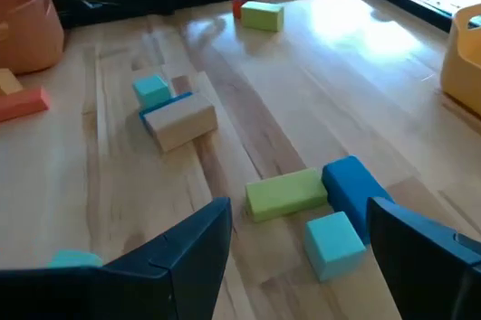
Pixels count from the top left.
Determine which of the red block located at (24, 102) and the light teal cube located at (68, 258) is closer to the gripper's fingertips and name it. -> light teal cube
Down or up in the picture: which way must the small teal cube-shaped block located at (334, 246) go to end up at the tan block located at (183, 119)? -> up
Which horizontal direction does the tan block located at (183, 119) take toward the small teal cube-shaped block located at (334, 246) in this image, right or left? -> right
